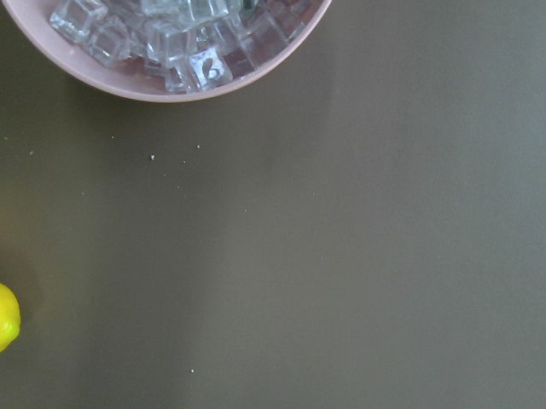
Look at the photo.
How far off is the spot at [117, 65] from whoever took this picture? 252 millimeters
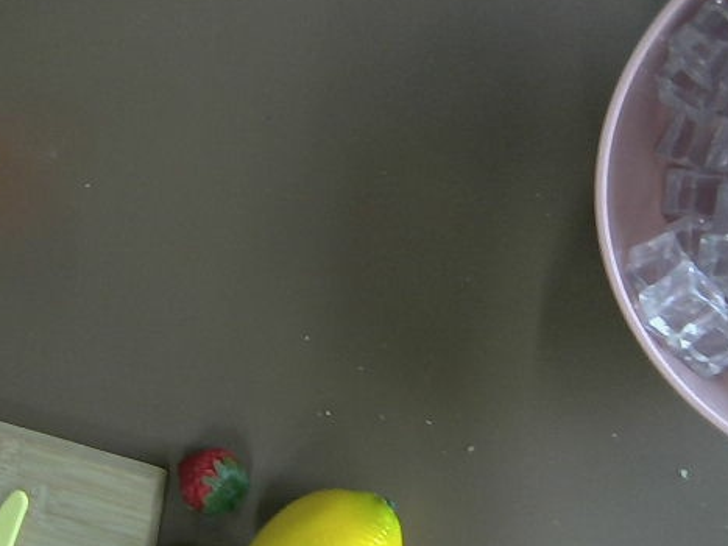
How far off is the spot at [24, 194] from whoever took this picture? 395 millimeters
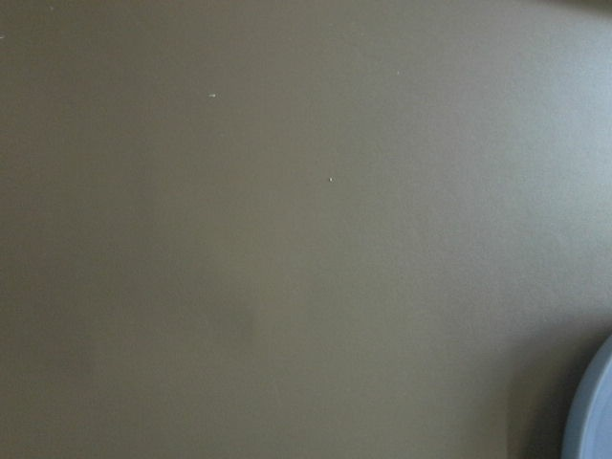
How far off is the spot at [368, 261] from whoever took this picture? 241 millimeters
